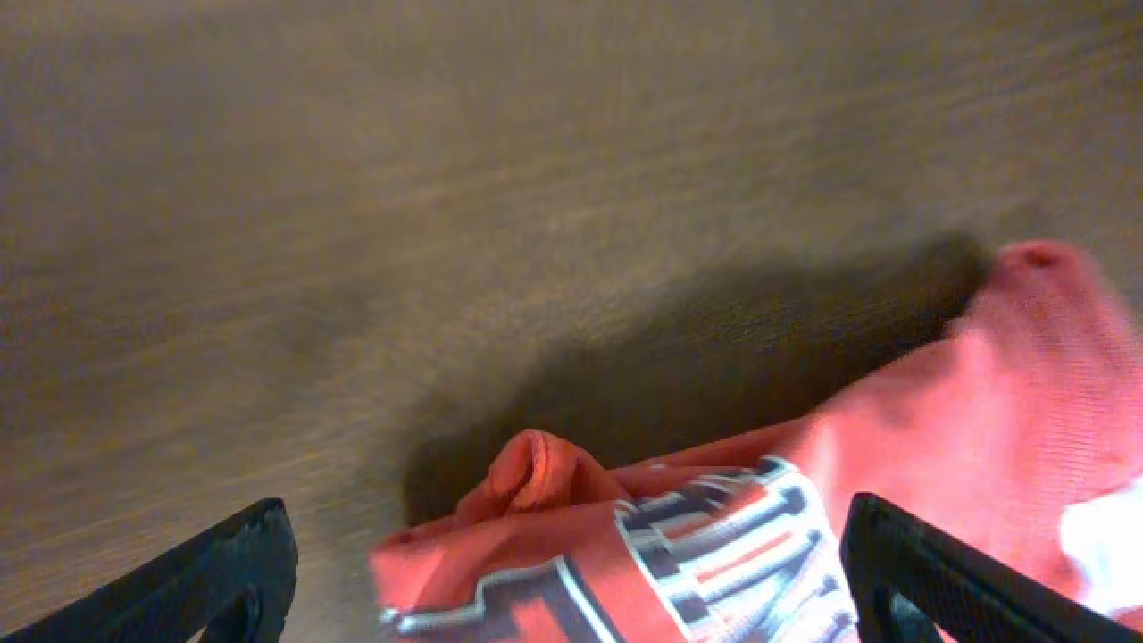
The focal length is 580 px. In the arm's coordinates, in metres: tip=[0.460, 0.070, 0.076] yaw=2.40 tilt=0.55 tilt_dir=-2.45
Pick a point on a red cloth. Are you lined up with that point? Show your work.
Red cloth: at (986, 431)
Where the gripper would land: (551, 473)
Error right in the picture ≈ 0.129 m
Error up in the picture ≈ 0.008 m
Picture right, in the arm's axes = (cos(yaw), sin(yaw)) = (cos(2.40), sin(2.40)) = (-0.737, 0.675)
Picture up, in the arm's axes = (-sin(yaw), cos(yaw)) = (-0.675, -0.737)
Move = error right × picture right + error up × picture up = 0.129 × (-0.737, 0.675) + 0.008 × (-0.675, -0.737) = (-0.100, 0.081) m
New position = tip + move = (0.460, 0.070) + (-0.100, 0.081) = (0.360, 0.151) m
Length of the move = √((-0.100)² + 0.081²) = 0.129 m
Lined up (within 0.02 m)? 0.129 ≥ 0.02, so no
